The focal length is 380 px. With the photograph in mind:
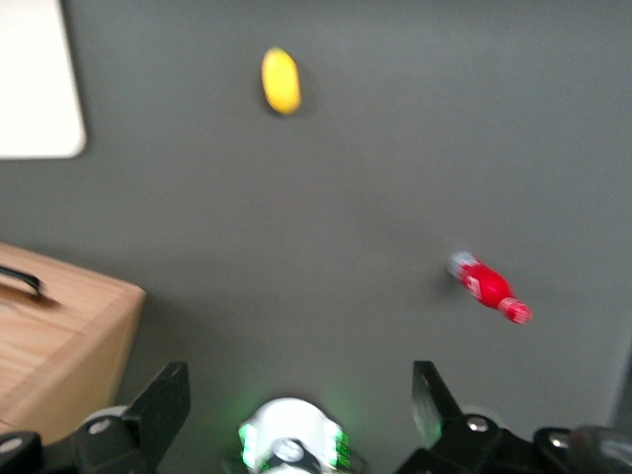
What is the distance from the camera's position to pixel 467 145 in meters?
0.61

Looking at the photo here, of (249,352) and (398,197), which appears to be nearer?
(398,197)

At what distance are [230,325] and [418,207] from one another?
1.258 ft

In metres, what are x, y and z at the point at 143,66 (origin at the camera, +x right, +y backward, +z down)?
(-0.259, -0.552, -0.251)

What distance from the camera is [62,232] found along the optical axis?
1.995 feet

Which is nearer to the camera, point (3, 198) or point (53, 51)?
point (53, 51)

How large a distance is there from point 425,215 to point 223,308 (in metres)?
0.38

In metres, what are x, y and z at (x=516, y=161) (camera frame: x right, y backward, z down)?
(0.325, -0.626, -0.126)

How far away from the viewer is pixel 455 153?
0.62 meters

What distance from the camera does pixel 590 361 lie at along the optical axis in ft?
2.44

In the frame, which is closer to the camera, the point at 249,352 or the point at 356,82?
the point at 356,82

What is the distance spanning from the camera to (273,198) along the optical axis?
61.7cm

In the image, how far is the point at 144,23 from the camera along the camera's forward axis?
0.54 meters

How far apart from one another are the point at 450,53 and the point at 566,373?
0.65 meters

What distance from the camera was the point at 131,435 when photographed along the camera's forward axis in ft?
0.35

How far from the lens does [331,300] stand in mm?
672

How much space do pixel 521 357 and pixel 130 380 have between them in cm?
73.8
